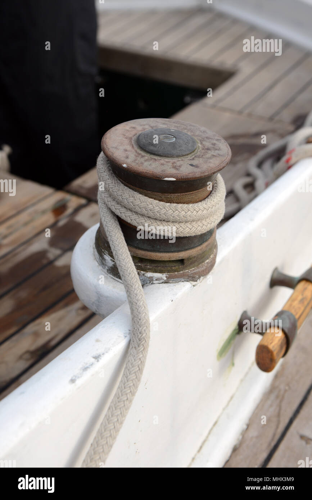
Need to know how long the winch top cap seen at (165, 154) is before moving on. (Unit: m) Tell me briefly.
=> About 0.130 m, I think.
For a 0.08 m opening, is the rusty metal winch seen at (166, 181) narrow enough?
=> No
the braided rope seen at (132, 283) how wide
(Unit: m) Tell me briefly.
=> 0.018 m, roughly.
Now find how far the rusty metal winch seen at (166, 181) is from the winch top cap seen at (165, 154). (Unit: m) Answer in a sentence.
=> It comes to 0.038 m.
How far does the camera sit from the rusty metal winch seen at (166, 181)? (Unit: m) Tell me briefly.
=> Around 0.672 m.
